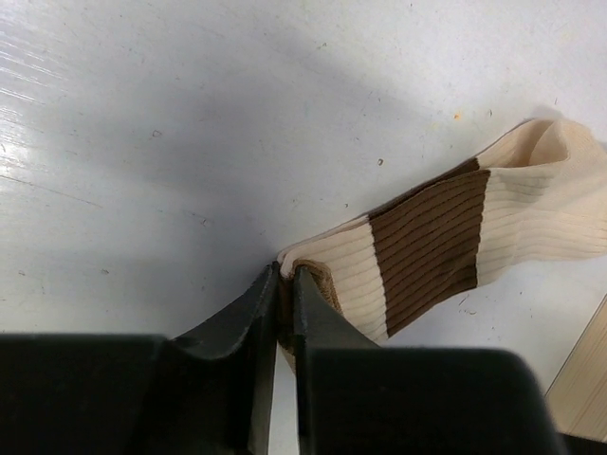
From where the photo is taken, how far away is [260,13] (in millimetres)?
111

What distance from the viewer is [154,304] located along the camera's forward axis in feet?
0.440

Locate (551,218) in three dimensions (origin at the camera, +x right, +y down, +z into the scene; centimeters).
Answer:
(14.9, -0.7, 21.9)

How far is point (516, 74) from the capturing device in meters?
0.169

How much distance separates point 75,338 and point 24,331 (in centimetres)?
10.9

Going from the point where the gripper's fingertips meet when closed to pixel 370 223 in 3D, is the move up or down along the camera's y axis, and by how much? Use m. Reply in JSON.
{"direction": "up", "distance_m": 0.021}

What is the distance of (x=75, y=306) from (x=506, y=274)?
0.238m

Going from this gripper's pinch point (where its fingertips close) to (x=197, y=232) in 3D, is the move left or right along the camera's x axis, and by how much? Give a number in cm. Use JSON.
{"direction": "left", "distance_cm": 3.1}

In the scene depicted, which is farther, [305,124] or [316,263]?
[316,263]

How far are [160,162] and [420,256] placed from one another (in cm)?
12.6

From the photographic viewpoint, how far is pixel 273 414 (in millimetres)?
190

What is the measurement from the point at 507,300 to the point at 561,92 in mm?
136

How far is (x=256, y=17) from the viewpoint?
11.1 cm

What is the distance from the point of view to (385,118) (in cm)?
14.7

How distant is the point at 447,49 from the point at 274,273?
112 millimetres

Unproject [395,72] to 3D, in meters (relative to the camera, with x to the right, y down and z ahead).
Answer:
(0.036, -0.060, 0.140)

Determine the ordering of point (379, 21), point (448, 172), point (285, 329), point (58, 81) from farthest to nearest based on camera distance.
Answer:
point (448, 172), point (285, 329), point (379, 21), point (58, 81)

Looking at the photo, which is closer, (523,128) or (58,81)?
(58,81)

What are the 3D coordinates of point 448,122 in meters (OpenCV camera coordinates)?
(0.064, -0.047, 0.162)

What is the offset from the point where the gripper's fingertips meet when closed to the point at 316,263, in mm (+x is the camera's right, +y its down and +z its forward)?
(12, -4, 6)

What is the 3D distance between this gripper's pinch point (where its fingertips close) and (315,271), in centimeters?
1.3

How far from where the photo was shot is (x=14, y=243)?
106 millimetres

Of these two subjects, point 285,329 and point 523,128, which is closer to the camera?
point 285,329

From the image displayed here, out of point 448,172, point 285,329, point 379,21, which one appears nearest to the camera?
point 379,21

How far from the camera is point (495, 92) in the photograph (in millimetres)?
168

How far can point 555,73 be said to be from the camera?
0.181 meters

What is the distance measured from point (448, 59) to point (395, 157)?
0.144 ft
